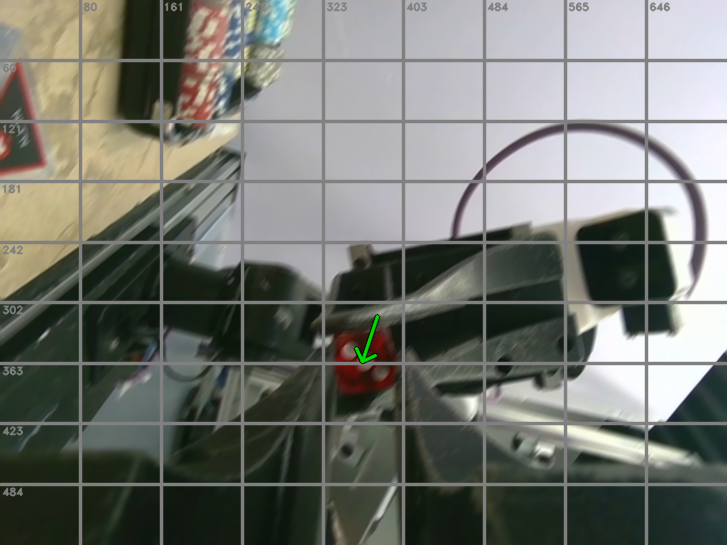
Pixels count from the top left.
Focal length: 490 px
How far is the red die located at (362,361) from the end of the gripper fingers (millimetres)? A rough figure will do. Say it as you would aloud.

three millimetres

